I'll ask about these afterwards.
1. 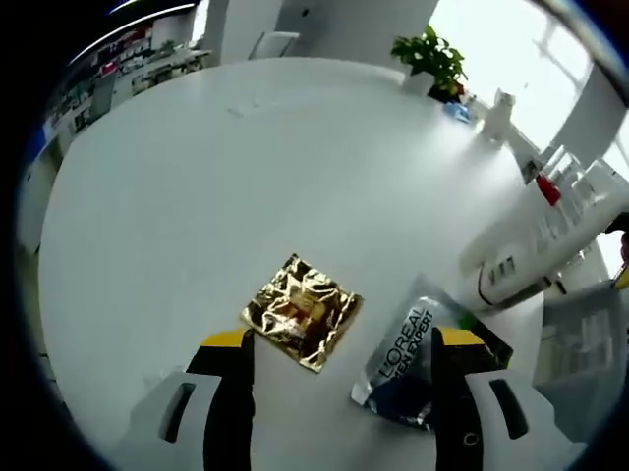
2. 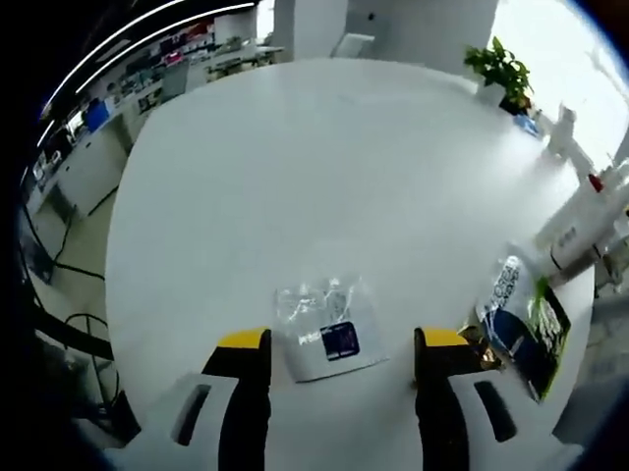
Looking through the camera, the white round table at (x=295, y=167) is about 20.3 cm away.
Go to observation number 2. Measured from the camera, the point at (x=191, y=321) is 11.5 cm away.
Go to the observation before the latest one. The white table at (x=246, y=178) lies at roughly 18.7 cm from the camera.
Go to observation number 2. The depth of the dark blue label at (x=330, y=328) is 12.3 cm.
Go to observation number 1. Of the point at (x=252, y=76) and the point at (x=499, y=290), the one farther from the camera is the point at (x=252, y=76).
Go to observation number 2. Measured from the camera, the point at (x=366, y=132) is 25.1 cm away.
